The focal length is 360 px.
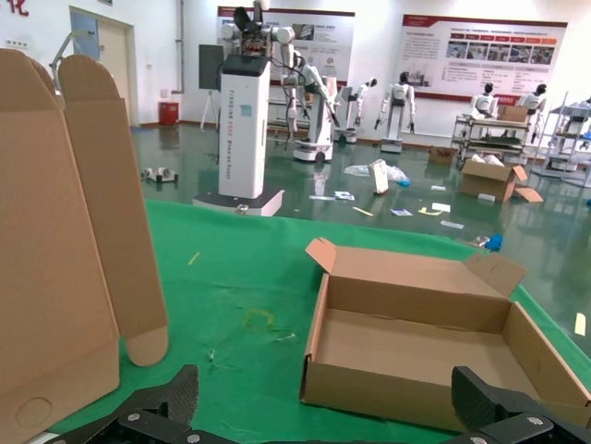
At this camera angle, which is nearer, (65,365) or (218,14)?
(65,365)

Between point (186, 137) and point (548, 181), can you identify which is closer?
point (548, 181)

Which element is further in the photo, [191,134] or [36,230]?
[191,134]

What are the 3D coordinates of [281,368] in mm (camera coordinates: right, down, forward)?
(-18, 155, 388)

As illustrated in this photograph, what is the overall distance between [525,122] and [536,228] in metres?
2.562

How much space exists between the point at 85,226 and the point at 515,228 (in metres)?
3.303

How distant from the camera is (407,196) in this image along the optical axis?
12.223 ft

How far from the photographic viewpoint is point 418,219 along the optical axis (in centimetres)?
310.8

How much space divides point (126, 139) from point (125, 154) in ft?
0.044

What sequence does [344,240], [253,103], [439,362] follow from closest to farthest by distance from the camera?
1. [439,362]
2. [344,240]
3. [253,103]

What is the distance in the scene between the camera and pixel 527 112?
4851mm

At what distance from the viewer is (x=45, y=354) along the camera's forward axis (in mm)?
306

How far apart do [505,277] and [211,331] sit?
0.400 metres

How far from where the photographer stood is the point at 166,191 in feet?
10.328

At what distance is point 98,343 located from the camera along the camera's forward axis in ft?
1.117

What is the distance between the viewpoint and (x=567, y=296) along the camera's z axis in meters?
1.955

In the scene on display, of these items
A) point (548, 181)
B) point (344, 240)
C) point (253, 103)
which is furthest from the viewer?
point (548, 181)

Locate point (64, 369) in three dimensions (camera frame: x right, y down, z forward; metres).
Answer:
(-0.212, 0.132, 0.324)

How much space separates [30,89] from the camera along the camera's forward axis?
0.878 ft

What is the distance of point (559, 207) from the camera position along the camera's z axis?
3.655 meters

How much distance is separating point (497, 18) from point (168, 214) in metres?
6.115

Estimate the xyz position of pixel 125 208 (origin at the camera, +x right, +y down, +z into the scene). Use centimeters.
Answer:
(-16.1, -1.5, 33.8)

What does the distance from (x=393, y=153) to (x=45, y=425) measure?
6101 mm
